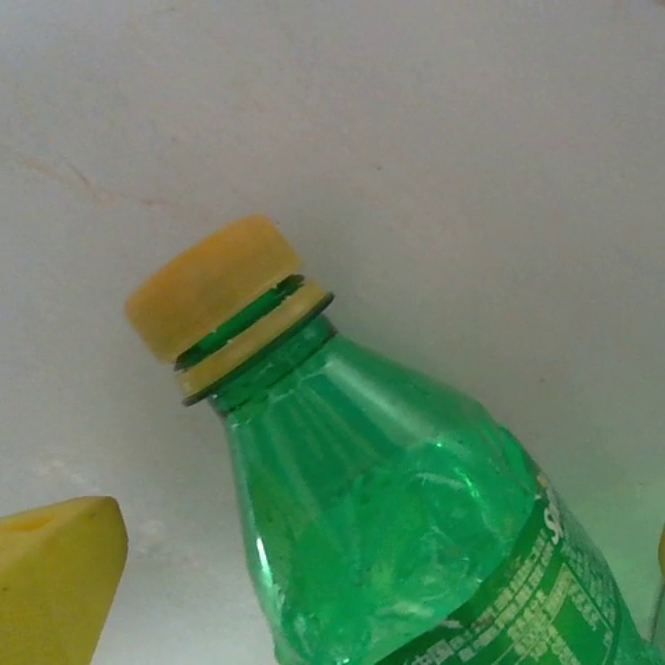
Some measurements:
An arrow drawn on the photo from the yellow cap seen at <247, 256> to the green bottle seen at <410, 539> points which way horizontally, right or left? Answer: right
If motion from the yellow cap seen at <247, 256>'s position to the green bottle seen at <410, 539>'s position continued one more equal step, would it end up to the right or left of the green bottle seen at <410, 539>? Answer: right
